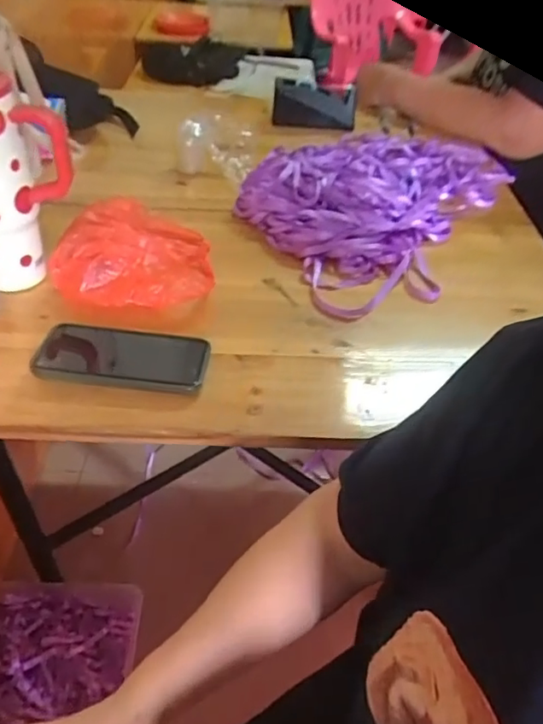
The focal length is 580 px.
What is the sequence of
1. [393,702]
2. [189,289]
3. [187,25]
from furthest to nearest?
[187,25]
[189,289]
[393,702]

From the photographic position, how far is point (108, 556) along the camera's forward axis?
1.334 m

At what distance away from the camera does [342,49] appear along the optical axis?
7.068 feet

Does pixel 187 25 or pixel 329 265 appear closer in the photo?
pixel 329 265

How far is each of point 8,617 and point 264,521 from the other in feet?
2.072

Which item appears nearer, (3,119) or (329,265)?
(3,119)

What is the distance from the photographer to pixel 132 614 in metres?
1.021

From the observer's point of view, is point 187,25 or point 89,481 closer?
point 89,481

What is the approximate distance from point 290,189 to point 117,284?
0.278 metres

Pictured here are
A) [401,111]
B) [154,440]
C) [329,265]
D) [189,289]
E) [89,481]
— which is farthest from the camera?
[89,481]

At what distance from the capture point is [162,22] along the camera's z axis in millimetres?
2111

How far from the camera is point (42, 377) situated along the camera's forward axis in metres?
0.544

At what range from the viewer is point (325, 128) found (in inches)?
39.38

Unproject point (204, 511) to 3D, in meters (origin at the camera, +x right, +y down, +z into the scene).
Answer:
(-0.161, 0.361, 1.386)

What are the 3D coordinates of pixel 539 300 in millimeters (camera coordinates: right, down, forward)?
(326, -75, 702)

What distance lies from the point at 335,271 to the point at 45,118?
0.354 meters

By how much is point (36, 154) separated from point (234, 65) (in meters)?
1.266

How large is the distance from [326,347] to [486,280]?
0.253 metres

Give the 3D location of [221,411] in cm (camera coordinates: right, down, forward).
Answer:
(-4.7, 4.6, 53.8)

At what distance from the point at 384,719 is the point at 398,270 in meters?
0.489

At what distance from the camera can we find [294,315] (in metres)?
0.646

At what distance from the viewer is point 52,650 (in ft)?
3.032

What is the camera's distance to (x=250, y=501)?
55.39 inches
